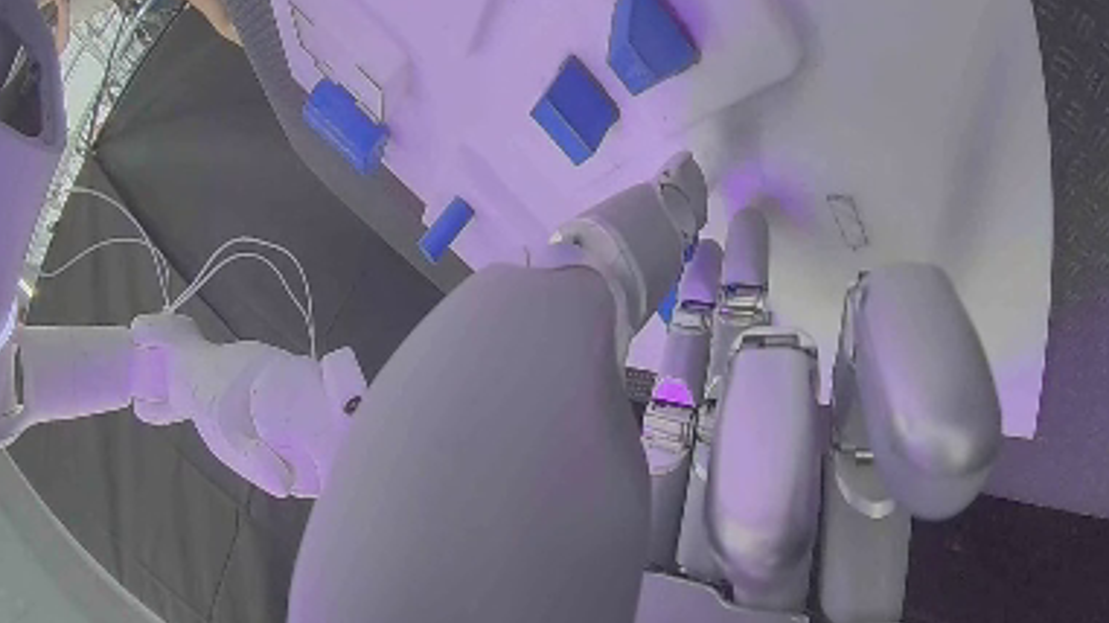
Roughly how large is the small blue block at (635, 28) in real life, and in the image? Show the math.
Actual size ≈ 2.0 cm
Edges: (617, 1), (667, 76)
Apparent size = √((667 − 617)² + (76 − 1)²) = 90 px
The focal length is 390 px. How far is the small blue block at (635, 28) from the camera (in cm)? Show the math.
Depth = focal length × actual size ÷ apparent size = 390 × 2.0 ÷ 90 = 8.7 cm
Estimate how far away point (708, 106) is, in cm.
9.9
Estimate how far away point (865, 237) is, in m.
0.103
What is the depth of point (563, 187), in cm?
17.8
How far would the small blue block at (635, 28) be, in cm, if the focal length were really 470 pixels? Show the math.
Depth = focal length × actual size ÷ apparent size = 470 × 2.0 ÷ 90 = 10.4 cm
